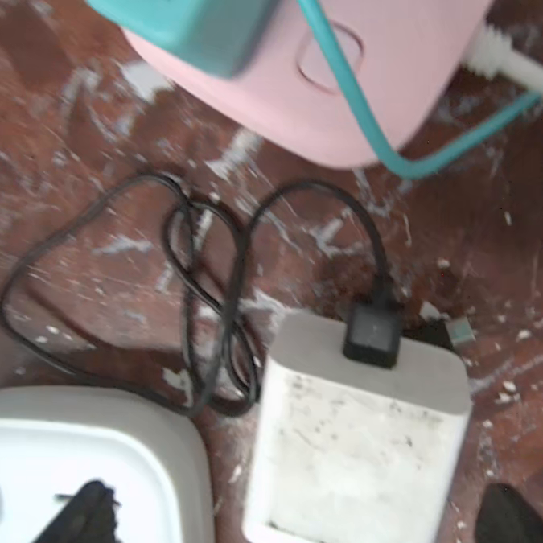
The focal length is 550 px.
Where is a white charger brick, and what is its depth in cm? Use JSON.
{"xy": [361, 446], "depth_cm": 14.4}
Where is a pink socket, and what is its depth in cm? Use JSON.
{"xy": [371, 44], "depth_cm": 14.3}
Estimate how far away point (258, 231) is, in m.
0.184
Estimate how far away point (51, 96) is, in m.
0.195
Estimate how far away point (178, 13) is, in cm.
10.4
